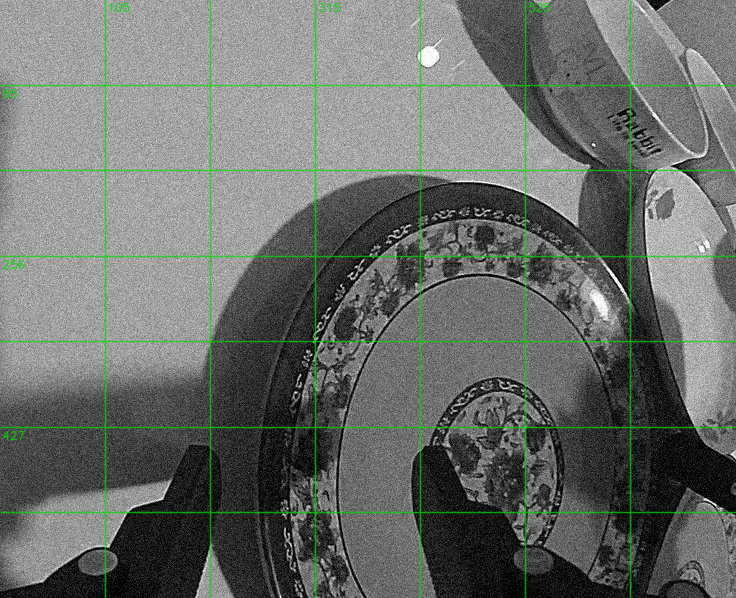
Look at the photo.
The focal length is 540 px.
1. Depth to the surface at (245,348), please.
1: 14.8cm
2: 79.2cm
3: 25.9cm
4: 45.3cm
1
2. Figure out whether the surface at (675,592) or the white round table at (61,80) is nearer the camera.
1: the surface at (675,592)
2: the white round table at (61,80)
1
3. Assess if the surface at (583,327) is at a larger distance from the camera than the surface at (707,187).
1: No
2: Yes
1
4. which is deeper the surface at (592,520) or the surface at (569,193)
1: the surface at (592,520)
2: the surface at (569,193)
2
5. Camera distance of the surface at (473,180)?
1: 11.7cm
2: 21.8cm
2
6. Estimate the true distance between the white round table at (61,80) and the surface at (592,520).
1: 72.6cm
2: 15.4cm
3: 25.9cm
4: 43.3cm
3
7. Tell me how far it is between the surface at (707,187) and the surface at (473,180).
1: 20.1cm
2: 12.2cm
1
